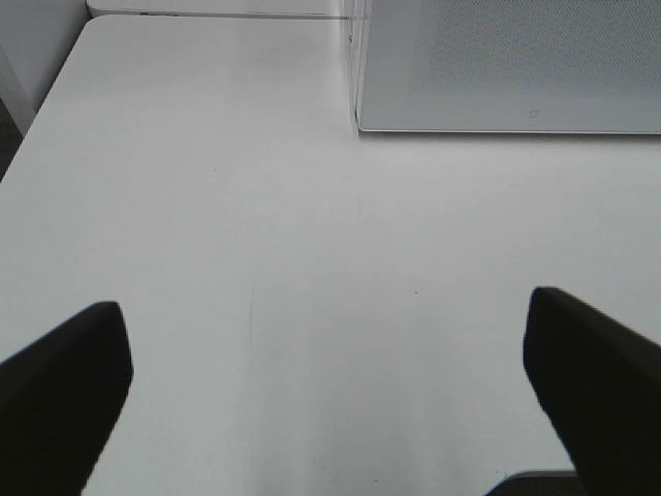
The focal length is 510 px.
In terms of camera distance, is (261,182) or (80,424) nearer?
(80,424)

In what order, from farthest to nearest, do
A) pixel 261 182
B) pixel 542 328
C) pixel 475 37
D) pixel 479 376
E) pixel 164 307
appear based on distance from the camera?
pixel 261 182
pixel 475 37
pixel 164 307
pixel 479 376
pixel 542 328

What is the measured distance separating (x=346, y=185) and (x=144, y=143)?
0.220 metres

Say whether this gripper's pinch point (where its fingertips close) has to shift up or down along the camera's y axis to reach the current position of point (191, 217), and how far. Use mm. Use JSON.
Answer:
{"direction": "up", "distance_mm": 39}

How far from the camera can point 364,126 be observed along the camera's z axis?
20.99 inches

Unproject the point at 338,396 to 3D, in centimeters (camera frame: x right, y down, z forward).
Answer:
(0.7, 12.3, 36.9)

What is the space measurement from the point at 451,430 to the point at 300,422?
4.16 inches

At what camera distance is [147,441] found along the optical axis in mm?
346

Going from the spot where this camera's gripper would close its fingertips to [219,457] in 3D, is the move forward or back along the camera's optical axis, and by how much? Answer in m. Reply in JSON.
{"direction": "forward", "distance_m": 0.220}

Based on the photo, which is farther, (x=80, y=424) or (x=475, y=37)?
(x=475, y=37)

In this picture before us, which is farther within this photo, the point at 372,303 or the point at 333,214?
the point at 333,214

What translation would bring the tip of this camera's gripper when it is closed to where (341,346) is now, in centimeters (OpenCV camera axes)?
(1.0, 6.2, 27.4)

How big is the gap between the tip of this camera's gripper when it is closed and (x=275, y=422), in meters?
0.261

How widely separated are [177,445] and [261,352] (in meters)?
0.084

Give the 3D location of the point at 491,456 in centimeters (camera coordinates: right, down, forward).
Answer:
(11.0, 15.6, 34.7)

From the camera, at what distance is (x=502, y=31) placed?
0.452 meters

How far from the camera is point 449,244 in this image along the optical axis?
0.462 meters

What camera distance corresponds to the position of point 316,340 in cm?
39.8

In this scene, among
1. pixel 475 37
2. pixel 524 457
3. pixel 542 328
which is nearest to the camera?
pixel 542 328

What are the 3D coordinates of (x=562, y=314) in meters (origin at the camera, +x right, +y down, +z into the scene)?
(0.049, 0.019, 0.107)

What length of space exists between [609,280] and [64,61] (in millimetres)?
663

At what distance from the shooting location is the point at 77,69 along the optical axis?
2.040 feet

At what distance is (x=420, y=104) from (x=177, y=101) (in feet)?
0.908

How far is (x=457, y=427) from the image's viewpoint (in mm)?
358

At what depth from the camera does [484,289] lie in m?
0.432

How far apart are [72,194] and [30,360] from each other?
0.447 meters

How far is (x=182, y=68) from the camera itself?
0.629 metres
